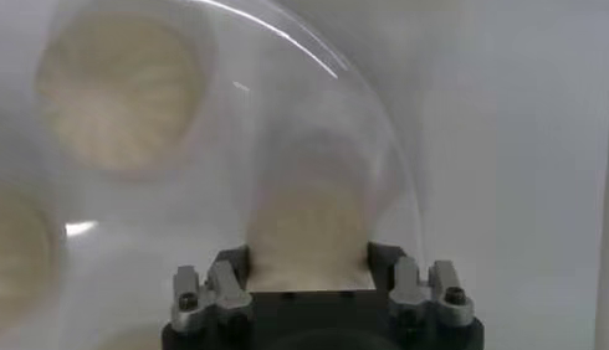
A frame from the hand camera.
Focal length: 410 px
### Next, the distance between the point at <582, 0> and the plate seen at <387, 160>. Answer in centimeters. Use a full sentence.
A straight line from the point at <582, 0> to the plate seen at <387, 160> would be 18.8 centimeters long.

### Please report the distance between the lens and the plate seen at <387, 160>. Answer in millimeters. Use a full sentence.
The z-distance from the camera to the plate seen at <387, 160> is 249 millimeters.

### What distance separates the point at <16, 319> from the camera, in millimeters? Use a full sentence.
The distance from the camera to the point at <16, 319> is 216 millimeters.

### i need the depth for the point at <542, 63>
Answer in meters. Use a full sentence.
Seen from the camera, the point at <542, 63> lies at a depth of 0.280 meters.

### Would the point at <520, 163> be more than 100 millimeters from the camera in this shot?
Yes.

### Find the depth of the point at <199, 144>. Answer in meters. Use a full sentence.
The distance from the camera to the point at <199, 144> is 0.233 meters.

